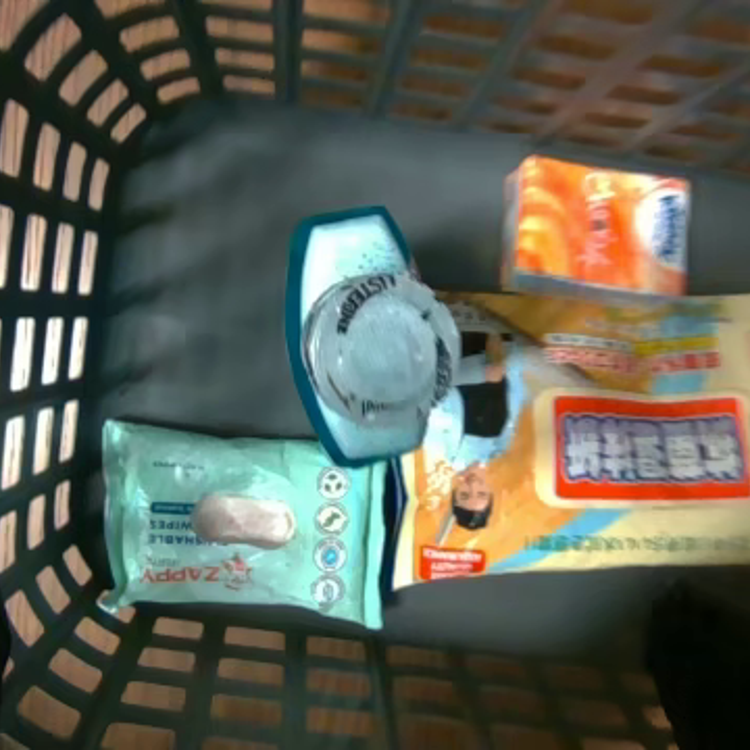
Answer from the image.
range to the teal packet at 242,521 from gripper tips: 20.0 centimeters
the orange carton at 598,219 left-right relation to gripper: Right
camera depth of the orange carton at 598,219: 27.6 centimeters
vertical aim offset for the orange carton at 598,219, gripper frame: 0.8 centimeters up
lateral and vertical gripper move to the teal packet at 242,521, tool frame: 3.4 centimeters left and 11.2 centimeters down
